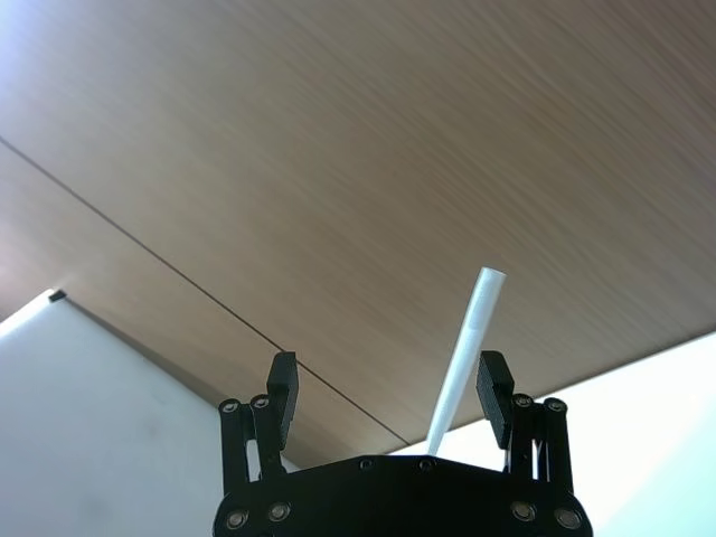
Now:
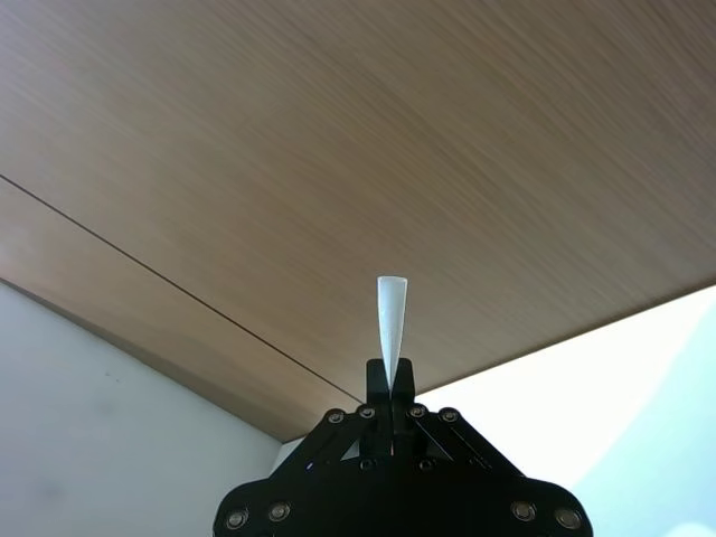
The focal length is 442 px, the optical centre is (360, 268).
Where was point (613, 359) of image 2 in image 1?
[651, 390]
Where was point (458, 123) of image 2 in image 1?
[501, 165]
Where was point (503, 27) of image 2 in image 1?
[542, 84]
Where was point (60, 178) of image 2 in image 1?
[142, 210]
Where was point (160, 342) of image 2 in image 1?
[208, 368]
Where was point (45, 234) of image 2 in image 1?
[119, 261]
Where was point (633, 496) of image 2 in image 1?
[675, 519]
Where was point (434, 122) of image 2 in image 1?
[480, 164]
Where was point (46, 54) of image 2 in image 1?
[150, 106]
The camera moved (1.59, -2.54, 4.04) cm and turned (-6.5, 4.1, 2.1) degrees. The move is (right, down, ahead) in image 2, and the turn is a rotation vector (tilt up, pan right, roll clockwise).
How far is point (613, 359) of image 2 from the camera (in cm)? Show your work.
Same point in image 1: (651, 390)
Lens distortion: small
With the camera's turn undone = (651, 390) rotated by (6.5, -4.1, -2.1) degrees = (605, 324)
Parallax in y = 324 - 359 = -35 px
Pixels from centre = 324 - 268 = 56 px
Depth = (focal length × move down - pixels from centre × move ahead) / parallax = (442 × (-2.54) - 56 × 4.04) / (-35) = (-1122.68 - 226.24) / (-35) = -1348.92 / (-35) = 38.5 cm
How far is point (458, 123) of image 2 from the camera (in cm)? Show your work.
Same point in image 1: (501, 165)
Lens distortion: small
With the camera's turn undone = (501, 165) rotated by (6.5, -4.1, -2.1) degrees = (466, 108)
Parallax in y = 108 - 123 = -15 px
Pixels from centre = 108 - 268 = -160 px
Depth = (focal length × move down - pixels from centre × move ahead) / parallax = (442 × (-2.54) - (-160) × 4.04) / (-15) = (-1122.68 - (-646.4)) / (-15) = -476.28 / (-15) = 31.8 cm
